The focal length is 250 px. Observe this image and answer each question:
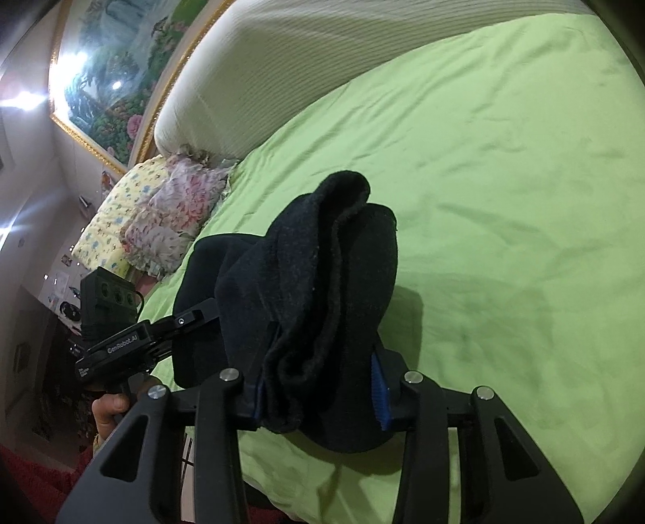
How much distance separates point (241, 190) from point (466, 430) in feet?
2.19

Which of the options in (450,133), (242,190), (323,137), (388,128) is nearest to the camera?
(450,133)

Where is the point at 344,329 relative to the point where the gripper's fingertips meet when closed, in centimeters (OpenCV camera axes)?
(0.9, -1.0, -2.8)

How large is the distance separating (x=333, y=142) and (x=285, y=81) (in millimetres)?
245

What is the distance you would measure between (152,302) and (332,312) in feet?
2.44

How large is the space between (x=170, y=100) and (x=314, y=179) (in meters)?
0.64

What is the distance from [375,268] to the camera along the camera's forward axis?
0.11m

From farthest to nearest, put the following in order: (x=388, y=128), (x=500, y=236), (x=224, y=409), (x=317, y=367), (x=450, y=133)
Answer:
1. (x=388, y=128)
2. (x=450, y=133)
3. (x=500, y=236)
4. (x=317, y=367)
5. (x=224, y=409)

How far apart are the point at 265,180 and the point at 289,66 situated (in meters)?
0.29

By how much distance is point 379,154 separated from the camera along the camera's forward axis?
31.1 centimetres

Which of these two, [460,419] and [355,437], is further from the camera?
[355,437]

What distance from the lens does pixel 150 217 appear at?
0.66 m

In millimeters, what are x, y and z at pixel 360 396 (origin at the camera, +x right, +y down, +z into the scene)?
(18, 58, 99)

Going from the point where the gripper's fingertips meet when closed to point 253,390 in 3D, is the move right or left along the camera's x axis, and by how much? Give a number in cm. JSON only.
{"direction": "left", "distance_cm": 2.4}

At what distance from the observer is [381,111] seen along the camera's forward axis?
354mm

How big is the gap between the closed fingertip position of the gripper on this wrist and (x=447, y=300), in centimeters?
9.3

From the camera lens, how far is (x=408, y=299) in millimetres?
178

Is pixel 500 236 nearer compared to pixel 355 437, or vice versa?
pixel 355 437

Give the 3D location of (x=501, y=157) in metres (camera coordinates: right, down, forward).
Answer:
(0.168, -0.101, 0.167)

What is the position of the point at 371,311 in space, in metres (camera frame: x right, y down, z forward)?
(0.022, 0.020, 0.106)

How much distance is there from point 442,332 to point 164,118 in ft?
3.08

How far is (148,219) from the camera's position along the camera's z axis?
2.163ft

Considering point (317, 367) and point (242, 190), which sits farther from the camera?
point (242, 190)

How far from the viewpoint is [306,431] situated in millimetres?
107

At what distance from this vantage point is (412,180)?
24.1cm

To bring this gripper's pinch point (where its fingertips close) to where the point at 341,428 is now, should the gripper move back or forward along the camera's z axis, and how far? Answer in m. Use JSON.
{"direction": "back", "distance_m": 0.031}

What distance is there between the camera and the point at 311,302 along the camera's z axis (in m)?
0.10
